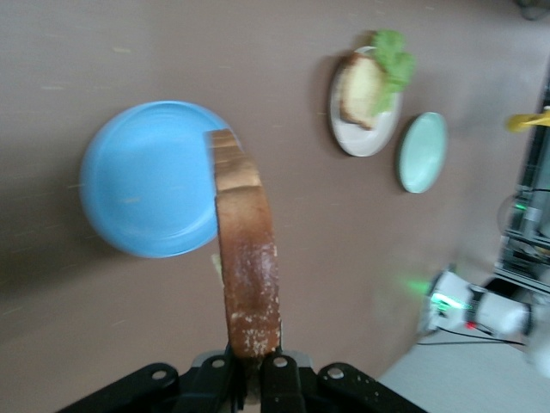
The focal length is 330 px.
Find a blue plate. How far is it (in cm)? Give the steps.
Position in the image: (148, 189)
Edges: (142, 255), (160, 101)
Apparent size = √((160 - 142)² + (255 - 101)²) = 155 px
True size ≈ 19.2 cm
Depth = focal length · true size / apparent size = 330 · 19.2 / 155 = 40.9 cm
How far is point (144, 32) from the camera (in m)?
0.374
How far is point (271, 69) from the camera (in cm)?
49.8
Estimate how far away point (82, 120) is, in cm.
35.7
